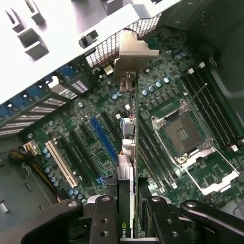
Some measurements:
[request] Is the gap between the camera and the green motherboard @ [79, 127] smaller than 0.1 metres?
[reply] no
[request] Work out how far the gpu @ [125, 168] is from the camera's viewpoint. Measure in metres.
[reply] about 0.144 metres
